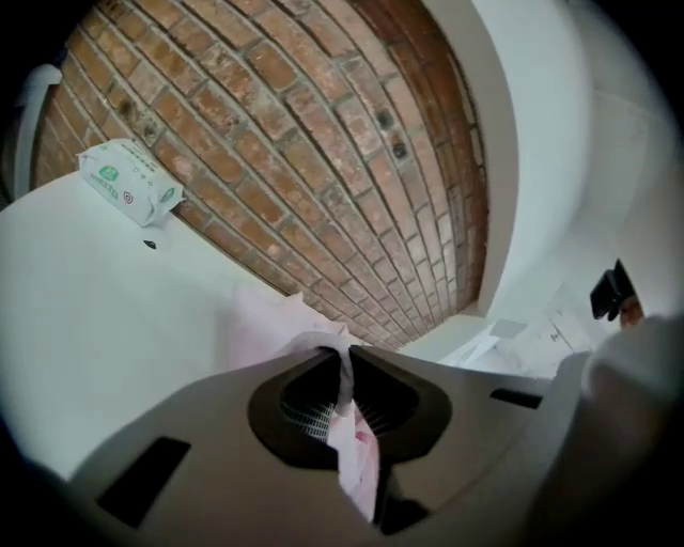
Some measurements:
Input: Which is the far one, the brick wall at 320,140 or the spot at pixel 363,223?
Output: The farther one is the spot at pixel 363,223.
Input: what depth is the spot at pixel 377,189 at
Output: The spot at pixel 377,189 sits about 31.9 cm away.
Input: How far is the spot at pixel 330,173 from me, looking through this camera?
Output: The spot at pixel 330,173 sits about 27.7 cm away.
